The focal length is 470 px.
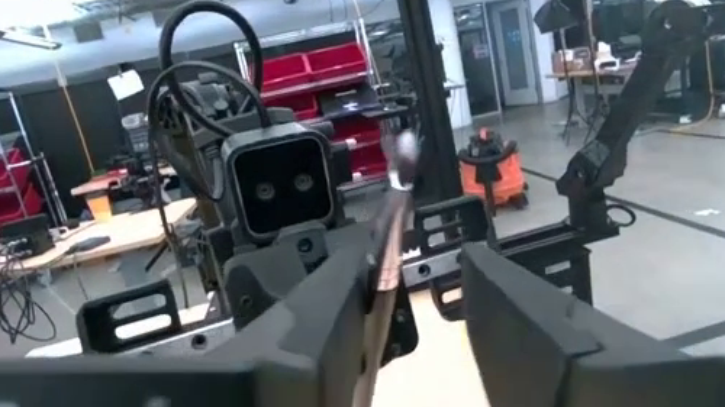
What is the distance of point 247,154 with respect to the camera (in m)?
0.21

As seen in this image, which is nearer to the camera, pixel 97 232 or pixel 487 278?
pixel 487 278

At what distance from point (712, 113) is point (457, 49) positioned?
112.87 inches

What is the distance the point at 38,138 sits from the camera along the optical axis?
4536 millimetres

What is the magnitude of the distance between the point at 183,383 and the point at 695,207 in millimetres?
3700

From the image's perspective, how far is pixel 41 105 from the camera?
4.52 m

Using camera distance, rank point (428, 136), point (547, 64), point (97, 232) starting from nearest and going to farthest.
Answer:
point (428, 136), point (97, 232), point (547, 64)

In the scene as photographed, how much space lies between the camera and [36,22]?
4.44m

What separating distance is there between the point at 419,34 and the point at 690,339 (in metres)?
1.82

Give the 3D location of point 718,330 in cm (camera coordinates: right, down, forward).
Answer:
(139.6, 50.0, 181.3)

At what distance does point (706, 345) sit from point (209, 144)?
210.2 cm

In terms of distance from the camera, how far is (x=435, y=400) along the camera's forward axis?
50.7 centimetres

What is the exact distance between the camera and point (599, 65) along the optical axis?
15.096 ft

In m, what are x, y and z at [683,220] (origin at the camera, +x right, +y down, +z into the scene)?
(1.998, 0.108, 2.861)

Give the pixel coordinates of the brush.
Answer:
(390, 210)

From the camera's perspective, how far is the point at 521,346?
0.07 m

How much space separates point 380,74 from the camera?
190.06 inches
